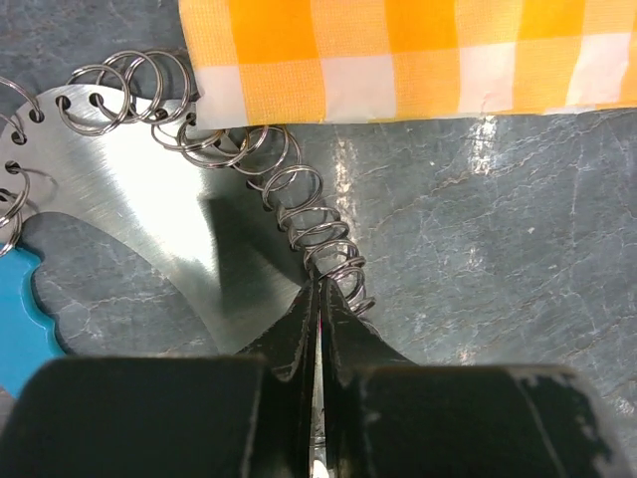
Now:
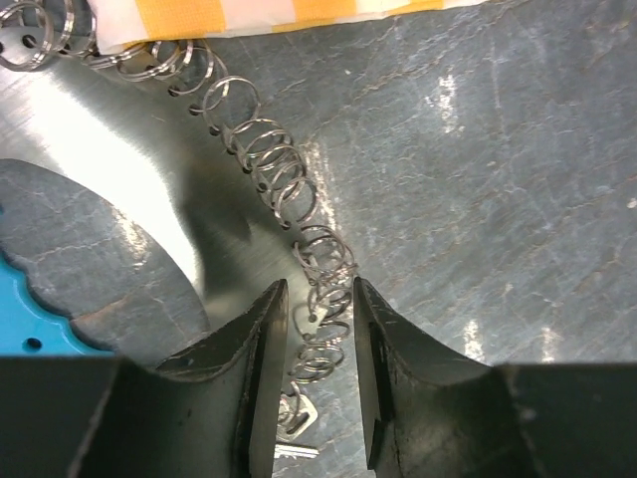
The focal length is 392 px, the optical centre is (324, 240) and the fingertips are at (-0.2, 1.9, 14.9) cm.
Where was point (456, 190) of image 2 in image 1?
[512, 288]
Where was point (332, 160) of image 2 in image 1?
[398, 247]
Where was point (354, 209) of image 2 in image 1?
[408, 295]
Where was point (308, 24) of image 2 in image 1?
[405, 118]
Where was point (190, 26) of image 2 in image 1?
[291, 116]
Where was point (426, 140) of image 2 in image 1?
[494, 238]
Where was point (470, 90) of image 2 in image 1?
[549, 194]
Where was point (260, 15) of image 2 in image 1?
[361, 109]
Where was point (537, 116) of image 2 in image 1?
[610, 226]
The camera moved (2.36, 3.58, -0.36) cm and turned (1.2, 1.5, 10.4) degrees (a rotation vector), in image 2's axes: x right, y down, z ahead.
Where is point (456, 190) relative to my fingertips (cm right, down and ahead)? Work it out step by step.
Same point in image 1: (512, 288)
Lens distortion: small
Without the rotation = (512, 288) rotated by (-1.2, -1.5, -10.4) degrees = (506, 262)
Parallax in y = 262 - 190 = 72 px
Pixels from centre = 262 - 240 = 22 px
Depth = (focal length * move down - pixels from centre * move ahead) / parallax = (392 * 3.58 - 22 * (-0.36)) / 72 = (1403.36 - (-7.92)) / 72 = 1411.28 / 72 = 19.6 cm
Right of the camera = (x - centre x) * depth / focal length = (456 - 324) * 19.6 / 392 = 6.6 cm
Down from the camera = (y - centre y) * depth / focal length = (190 - 240) * 19.6 / 392 = -2.5 cm
From the fingertips = (right, down, depth) - fingertips = (6.6, -2.5, 19.6) - (-0.2, 1.9, 14.9) = (6.8, -4.4, 4.7) cm
Between the fingers? no
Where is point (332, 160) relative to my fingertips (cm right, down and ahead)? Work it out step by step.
Same point in image 1: (398, 247)
Lens distortion: small
Without the rotation = (398, 247) rotated by (-1.2, -1.5, -10.4) degrees = (388, 243)
Parallax in y = 243 - 160 = 83 px
Pixels from centre = 243 - 240 = 3 px
Depth = (focal length * move down - pixels from centre * move ahead) / parallax = (392 * 3.58 - 3 * (-0.36)) / 83 = (1403.36 - (-1.08)) / 83 = 1404.44 / 83 = 16.9 cm
Right of the camera = (x - centre x) * depth / focal length = (332 - 324) * 16.9 / 392 = 0.3 cm
Down from the camera = (y - centre y) * depth / focal length = (160 - 240) * 16.9 / 392 = -3.4 cm
From the fingertips = (right, down, depth) - fingertips = (0.3, -3.4, 16.9) - (-0.2, 1.9, 14.9) = (0.5, -5.3, 2.0) cm
Between the fingers? no
